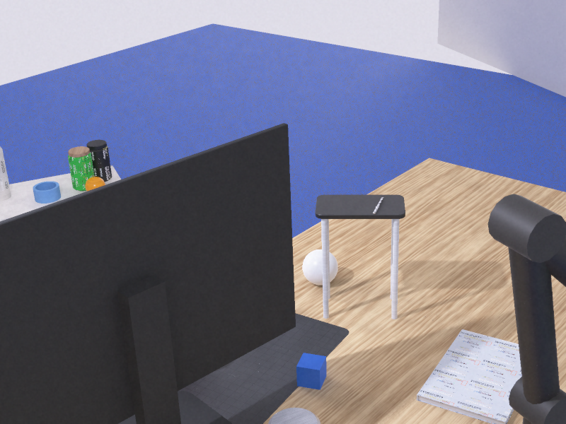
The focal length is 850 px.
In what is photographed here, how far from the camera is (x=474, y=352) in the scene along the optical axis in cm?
137.0

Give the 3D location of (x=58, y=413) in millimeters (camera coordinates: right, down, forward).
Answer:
(-280, 251, 1060)

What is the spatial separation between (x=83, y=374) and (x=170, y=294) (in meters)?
0.151

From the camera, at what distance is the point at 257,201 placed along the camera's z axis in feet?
3.889

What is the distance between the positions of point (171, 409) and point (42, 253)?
0.312 meters

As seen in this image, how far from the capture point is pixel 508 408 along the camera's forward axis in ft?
4.078

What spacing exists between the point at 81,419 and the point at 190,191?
0.324 m

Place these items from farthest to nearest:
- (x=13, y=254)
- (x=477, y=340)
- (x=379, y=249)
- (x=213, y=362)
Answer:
(x=379, y=249), (x=477, y=340), (x=213, y=362), (x=13, y=254)

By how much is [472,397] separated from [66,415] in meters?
0.590

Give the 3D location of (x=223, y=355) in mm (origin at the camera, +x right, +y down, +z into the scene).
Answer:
(-87, 209, 1234)

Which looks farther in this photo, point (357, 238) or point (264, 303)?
point (357, 238)

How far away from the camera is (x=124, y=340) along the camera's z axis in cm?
109.5

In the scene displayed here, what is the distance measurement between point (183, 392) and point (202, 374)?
0.109m

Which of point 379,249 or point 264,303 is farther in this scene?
point 379,249

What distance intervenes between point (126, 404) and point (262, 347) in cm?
34.1

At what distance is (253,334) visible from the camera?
1.265m

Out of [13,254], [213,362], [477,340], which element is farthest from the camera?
[477,340]

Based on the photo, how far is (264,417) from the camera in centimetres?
126.2

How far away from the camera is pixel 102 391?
109.9 cm

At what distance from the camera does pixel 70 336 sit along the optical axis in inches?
40.85

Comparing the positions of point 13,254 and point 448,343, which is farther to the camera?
point 448,343

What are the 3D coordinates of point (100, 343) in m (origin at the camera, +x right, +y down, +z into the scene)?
(-0.230, 0.166, 1.072)

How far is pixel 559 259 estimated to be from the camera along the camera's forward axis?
36.85 inches
